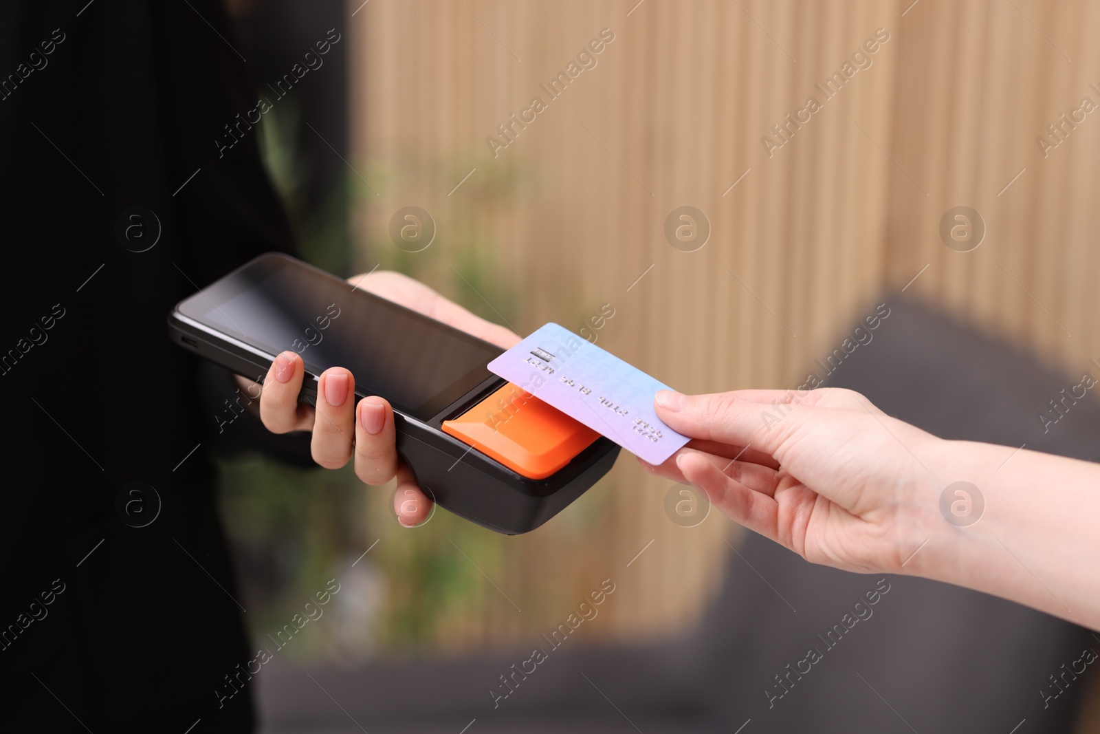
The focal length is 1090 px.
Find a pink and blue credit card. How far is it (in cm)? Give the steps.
Position in the image: (592, 390)
Opposite edges: (515, 346), (682, 445)
Size in the image = sqrt((682 - 515)**2 + (445 - 346)**2) = 194 px
True size ~ 7.7 cm
Depth = focal length * true size / size in the image = 1090 * 7.7 / 194 = 43.3 cm
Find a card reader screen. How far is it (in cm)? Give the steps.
Position in the image: (346, 335)
Opposite edges: (207, 288), (484, 379)
Size in the image = sqrt((484 - 207)**2 + (379 - 288)**2) = 292 px
True size ~ 12.5 cm
Depth = focal length * true size / size in the image = 1090 * 12.5 / 292 = 46.7 cm
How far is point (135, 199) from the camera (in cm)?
47.7
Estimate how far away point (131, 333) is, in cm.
48.1
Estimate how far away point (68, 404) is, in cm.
47.3
